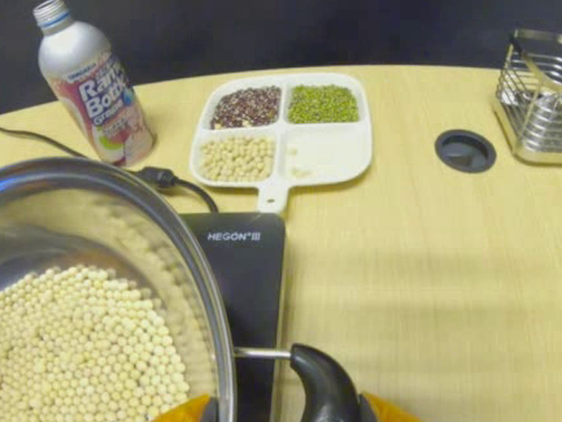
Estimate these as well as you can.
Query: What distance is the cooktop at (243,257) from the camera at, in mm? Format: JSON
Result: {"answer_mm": 250}
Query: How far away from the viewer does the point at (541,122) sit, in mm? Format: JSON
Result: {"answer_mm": 284}
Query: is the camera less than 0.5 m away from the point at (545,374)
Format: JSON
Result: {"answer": true}
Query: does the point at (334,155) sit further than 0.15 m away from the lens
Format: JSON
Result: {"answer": true}
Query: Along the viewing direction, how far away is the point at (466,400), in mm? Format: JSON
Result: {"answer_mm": 210}
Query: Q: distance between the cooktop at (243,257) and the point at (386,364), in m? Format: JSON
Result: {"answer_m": 0.115}
